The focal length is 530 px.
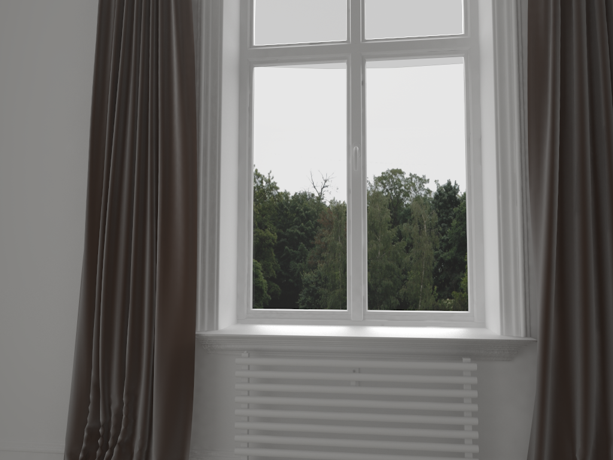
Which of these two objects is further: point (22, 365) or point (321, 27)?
point (321, 27)

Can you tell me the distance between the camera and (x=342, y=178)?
2481mm

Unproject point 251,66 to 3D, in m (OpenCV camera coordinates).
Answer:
(-0.27, -0.79, 2.56)

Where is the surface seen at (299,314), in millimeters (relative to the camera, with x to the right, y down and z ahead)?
(-32, 387, 2440)

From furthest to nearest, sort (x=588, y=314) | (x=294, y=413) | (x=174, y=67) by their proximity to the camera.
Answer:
(x=174, y=67) > (x=294, y=413) > (x=588, y=314)

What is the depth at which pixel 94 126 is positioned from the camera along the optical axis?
84.5 inches

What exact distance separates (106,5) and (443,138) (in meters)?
1.57

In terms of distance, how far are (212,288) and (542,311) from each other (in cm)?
125

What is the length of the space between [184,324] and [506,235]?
1.28m

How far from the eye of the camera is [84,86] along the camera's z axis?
2.30 metres

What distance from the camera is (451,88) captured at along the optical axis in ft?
8.02

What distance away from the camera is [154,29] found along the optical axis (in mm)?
2137

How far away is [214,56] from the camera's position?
225 cm

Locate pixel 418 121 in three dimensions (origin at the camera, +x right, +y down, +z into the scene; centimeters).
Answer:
(52, -50, 245)

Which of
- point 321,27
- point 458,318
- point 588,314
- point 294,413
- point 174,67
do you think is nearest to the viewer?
point 588,314

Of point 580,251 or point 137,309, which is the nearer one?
point 580,251

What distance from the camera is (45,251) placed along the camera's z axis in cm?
227

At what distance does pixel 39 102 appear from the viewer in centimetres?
232

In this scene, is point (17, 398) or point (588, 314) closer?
point (588, 314)

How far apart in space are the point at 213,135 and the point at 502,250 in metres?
1.25

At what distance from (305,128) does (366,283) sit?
785mm

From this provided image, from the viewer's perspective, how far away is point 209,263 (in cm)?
219

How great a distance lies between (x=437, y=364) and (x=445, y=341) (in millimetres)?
95
